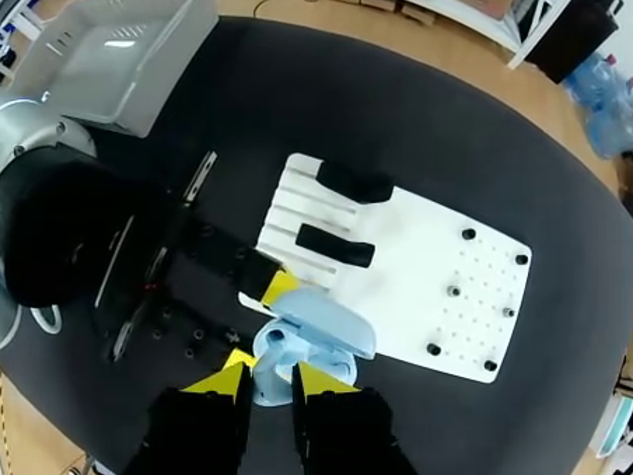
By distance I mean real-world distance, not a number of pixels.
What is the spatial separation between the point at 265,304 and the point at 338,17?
5.174 ft

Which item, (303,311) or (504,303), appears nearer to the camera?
(303,311)

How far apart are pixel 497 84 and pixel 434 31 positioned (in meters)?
0.421

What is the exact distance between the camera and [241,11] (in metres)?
1.210

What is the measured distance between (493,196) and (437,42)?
54.16 inches

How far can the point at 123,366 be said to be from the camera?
264 millimetres

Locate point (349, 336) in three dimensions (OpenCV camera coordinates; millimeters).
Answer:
(13, 39, 111)

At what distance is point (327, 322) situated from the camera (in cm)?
11.4

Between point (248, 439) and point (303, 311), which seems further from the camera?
point (248, 439)

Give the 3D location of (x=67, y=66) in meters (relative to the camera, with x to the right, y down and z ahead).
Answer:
(-0.429, -0.327, 0.323)

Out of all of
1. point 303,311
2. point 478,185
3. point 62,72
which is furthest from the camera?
point 62,72

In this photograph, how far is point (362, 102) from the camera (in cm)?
30.9

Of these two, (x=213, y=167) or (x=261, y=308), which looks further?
(x=213, y=167)

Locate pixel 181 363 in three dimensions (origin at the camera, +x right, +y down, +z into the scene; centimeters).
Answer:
(-13.9, 13.2, 26.6)

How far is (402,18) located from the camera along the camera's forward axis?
3.958 feet

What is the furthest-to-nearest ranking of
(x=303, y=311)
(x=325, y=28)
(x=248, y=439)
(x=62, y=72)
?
1. (x=325, y=28)
2. (x=62, y=72)
3. (x=248, y=439)
4. (x=303, y=311)

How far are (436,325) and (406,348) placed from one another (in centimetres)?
3.7

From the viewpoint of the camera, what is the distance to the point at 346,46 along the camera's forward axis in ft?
1.053

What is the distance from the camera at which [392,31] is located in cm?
119.1

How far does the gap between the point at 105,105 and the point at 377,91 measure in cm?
36.5

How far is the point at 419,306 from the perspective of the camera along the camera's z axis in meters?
0.272

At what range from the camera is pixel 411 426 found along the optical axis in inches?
10.31

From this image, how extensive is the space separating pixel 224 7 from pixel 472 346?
5.922 feet
